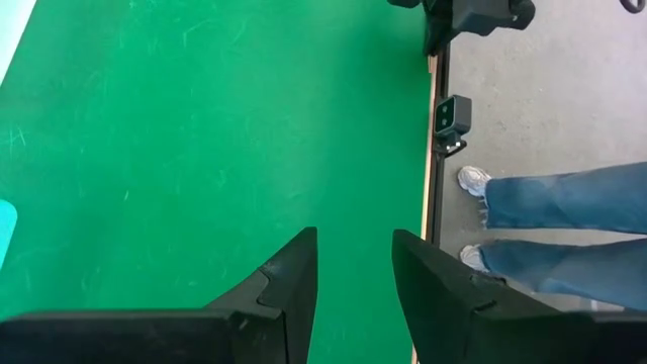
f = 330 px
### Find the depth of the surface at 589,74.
Looks like 138.9 cm.

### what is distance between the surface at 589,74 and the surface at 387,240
They're about 153.1 cm apart.

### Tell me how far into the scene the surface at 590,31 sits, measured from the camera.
The depth is 142.5 cm.

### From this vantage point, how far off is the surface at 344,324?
Approximately 39.3 cm.

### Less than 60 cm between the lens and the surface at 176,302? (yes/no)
yes

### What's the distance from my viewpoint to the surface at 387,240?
The surface at 387,240 sits about 41.9 cm away.

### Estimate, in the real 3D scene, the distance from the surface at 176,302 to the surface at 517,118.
Around 136.3 cm.

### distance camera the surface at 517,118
Estimated at 128.6 cm.

